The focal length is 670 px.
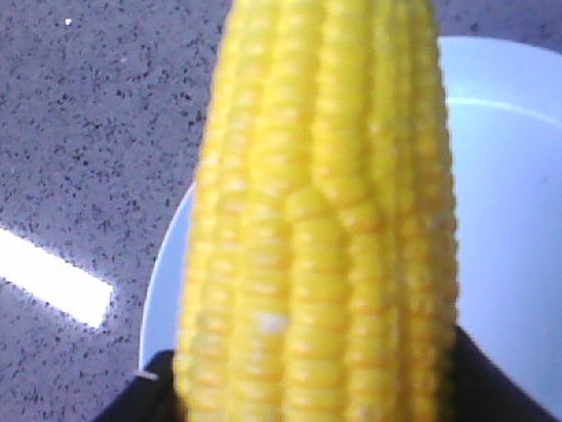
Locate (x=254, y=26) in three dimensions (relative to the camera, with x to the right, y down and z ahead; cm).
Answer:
(-0.4, -2.9, 10.5)

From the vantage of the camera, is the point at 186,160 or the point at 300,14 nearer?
the point at 300,14

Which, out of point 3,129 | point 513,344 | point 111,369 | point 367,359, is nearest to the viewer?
point 367,359

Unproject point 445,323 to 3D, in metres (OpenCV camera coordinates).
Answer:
(0.025, 0.017, 0.102)

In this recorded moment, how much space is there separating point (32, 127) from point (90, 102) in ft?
0.11

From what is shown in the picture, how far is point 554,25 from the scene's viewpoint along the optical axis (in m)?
0.22

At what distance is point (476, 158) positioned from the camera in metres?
0.22

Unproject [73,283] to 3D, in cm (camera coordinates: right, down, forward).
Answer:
(-8.6, 3.0, 28.5)

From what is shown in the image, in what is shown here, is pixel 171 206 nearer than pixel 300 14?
No

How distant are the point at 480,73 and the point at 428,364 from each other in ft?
0.47

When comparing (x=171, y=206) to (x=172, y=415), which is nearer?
(x=172, y=415)

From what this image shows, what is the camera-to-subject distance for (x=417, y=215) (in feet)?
0.32

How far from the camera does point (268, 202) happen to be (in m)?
0.10

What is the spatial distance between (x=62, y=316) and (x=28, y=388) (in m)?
0.03

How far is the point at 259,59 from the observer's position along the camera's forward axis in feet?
0.34

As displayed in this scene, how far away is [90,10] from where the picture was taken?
1.074 ft

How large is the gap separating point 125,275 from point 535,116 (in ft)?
0.54

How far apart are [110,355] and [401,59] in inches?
7.91

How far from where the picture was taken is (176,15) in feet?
0.98

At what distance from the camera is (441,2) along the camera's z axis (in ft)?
0.80

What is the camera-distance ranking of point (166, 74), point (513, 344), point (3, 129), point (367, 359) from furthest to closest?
point (3, 129) > point (166, 74) > point (513, 344) > point (367, 359)

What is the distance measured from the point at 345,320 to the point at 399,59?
40 millimetres

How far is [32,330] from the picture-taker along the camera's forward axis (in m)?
0.29
